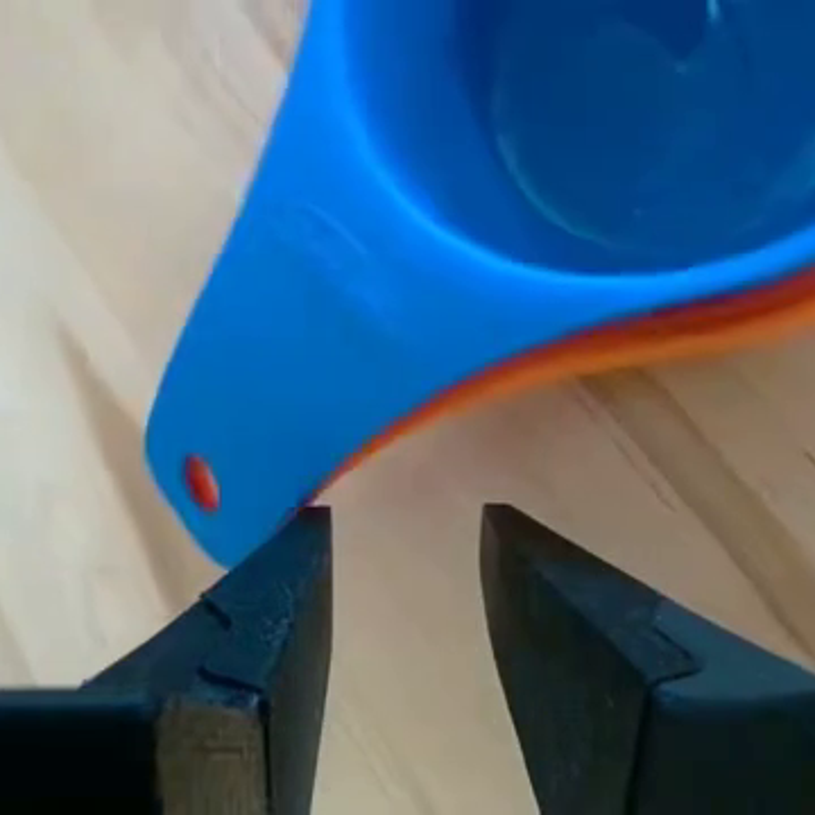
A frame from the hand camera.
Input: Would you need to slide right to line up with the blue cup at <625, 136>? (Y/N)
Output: Y
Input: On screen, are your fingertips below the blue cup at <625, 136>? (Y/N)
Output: Y
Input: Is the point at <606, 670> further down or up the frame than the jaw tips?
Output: down
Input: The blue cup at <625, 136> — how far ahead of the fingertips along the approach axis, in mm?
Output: 38
